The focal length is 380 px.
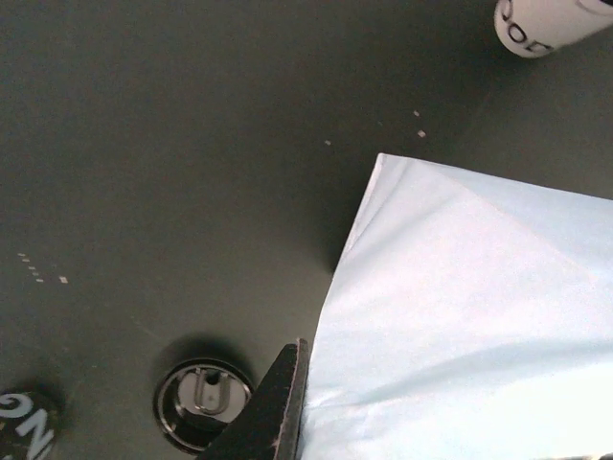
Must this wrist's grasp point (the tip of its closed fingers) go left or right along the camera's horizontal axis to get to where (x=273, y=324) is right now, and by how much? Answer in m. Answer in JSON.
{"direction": "left", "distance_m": 0.031}

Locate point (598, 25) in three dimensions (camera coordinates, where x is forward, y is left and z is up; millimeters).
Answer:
(241, -188, 134)

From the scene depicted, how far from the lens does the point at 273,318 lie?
327 millimetres

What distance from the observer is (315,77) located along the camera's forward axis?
1.030ft

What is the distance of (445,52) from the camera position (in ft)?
1.029

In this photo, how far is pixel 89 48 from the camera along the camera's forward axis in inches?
12.25

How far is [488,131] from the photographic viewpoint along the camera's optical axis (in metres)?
0.318

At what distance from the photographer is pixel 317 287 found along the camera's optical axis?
0.325 meters

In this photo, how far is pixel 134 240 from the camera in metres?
0.321

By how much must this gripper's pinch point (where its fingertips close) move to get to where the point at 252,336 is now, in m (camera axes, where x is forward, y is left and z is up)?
(0.232, 0.049, -0.058)

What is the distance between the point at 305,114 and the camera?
12.43 inches

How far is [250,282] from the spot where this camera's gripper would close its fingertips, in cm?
23.4

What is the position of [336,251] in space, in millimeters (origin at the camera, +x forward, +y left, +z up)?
(323, -25, -16)

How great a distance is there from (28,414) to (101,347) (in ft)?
0.219

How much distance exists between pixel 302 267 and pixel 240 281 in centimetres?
5.4

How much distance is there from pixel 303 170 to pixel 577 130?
0.237m

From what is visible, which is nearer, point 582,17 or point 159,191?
point 582,17

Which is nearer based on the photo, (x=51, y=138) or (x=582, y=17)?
(x=582, y=17)

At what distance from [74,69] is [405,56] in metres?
0.278

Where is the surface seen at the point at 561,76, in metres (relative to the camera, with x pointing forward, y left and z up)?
(0.315, -0.215, 0.133)

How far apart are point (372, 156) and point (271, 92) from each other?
100 millimetres

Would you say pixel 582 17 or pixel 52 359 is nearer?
pixel 582 17

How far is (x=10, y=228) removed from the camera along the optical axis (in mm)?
320

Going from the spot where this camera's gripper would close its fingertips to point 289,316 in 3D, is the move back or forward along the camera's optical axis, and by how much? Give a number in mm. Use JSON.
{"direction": "forward", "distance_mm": 231}

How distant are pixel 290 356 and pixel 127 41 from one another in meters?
0.330
